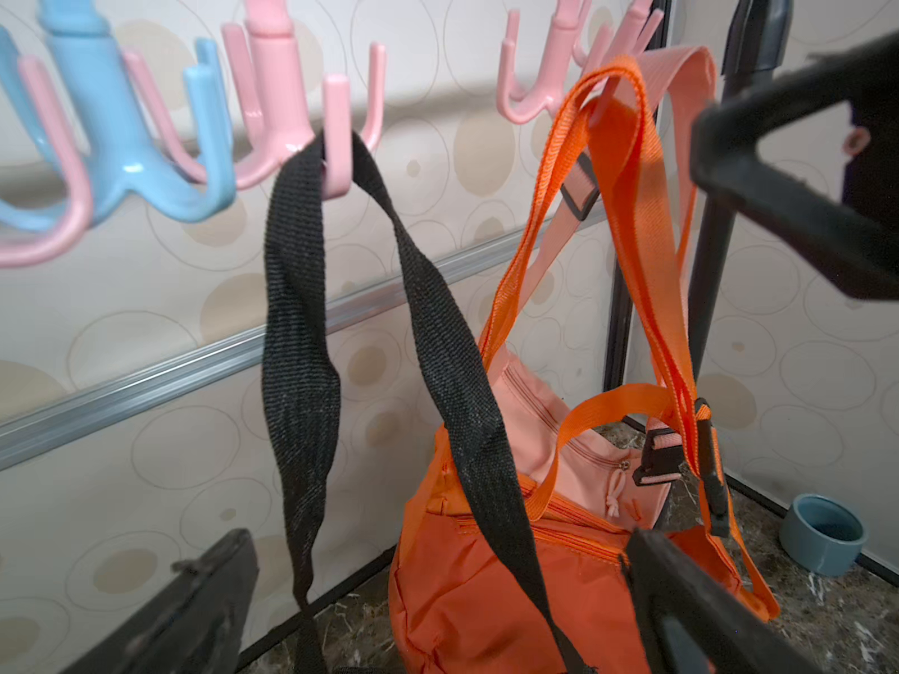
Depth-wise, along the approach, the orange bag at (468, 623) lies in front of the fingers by 101 mm.
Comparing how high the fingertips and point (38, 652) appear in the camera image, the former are higher.
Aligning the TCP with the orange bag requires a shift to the right.
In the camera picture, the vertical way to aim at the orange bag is down.
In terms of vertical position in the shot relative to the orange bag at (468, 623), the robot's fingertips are further up.
